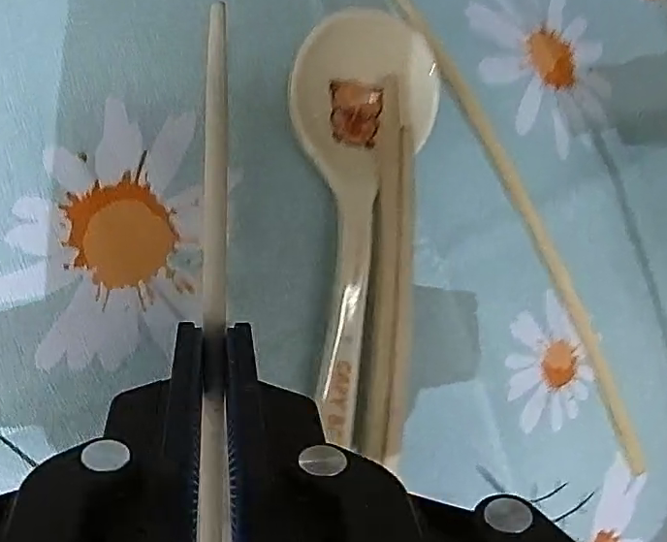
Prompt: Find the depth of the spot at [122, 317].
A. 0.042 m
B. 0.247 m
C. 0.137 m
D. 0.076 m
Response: C. 0.137 m

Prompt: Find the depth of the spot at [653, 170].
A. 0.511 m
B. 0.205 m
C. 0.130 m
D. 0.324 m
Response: B. 0.205 m

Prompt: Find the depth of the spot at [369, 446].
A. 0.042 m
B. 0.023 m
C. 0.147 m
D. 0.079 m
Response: C. 0.147 m

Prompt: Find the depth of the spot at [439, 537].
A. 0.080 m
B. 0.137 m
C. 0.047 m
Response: A. 0.080 m

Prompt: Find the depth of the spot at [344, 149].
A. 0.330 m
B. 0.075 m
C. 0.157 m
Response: C. 0.157 m

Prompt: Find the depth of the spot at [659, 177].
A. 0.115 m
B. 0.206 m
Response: B. 0.206 m

